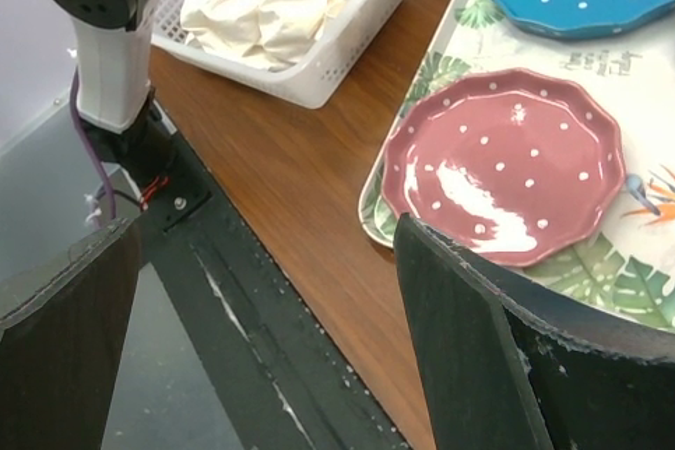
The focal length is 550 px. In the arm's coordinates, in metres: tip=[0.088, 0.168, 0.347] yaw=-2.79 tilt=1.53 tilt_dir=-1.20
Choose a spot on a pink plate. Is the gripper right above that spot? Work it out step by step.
Pink plate: at (506, 161)
Going straight down, the gripper lands at: (474, 441)
Error right in the picture ~ 0.075 m
Error up in the picture ~ 0.214 m
Picture right, in the arm's axes = (cos(yaw), sin(yaw)) = (cos(-2.79), sin(-2.79)) = (-0.939, -0.344)
Picture up, in the arm's axes = (-sin(yaw), cos(yaw)) = (0.344, -0.939)
Move = error right * picture right + error up * picture up = 0.075 * (-0.939, -0.344) + 0.214 * (0.344, -0.939) = (0.003, -0.227) m
New position = tip + move = (0.088, 0.168) + (0.003, -0.227) = (0.091, -0.059) m
Distance to move = sqrt(0.003**2 + (-0.227)**2) = 0.227 m
Lined up (within 0.02 m)? 0.227 >= 0.02, so no
